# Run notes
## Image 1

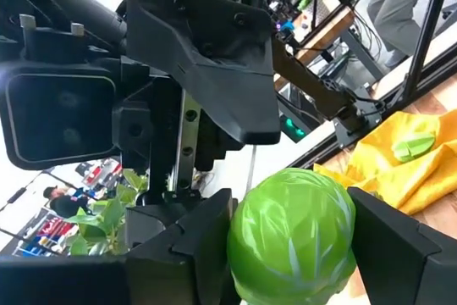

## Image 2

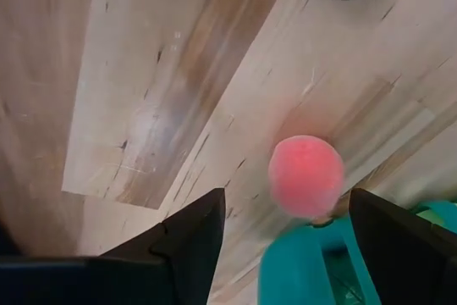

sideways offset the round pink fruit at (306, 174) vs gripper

Probably 4mm to the right.

